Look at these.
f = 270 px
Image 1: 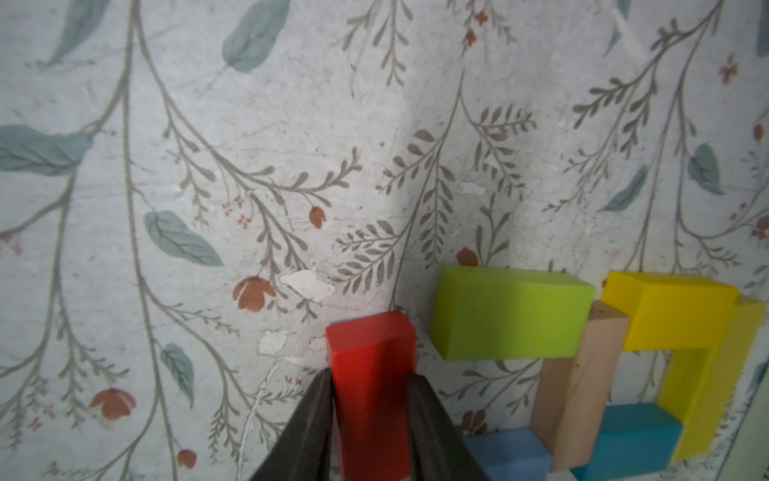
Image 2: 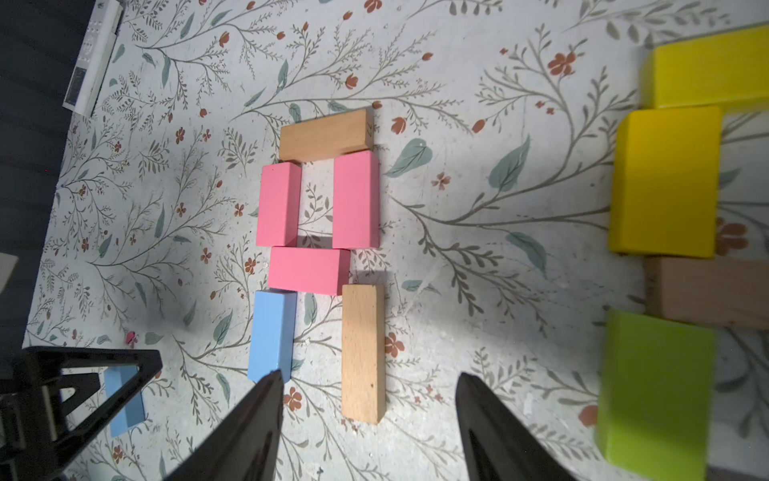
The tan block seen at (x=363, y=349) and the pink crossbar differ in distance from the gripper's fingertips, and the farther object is the pink crossbar.
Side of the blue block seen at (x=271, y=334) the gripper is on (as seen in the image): right
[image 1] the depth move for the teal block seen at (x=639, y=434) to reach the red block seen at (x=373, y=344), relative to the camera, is closer
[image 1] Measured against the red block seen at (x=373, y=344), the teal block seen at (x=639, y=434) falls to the right in the image.
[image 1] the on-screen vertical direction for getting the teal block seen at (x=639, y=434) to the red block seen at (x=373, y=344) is up
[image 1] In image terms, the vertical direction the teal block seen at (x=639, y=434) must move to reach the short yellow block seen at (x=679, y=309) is up.
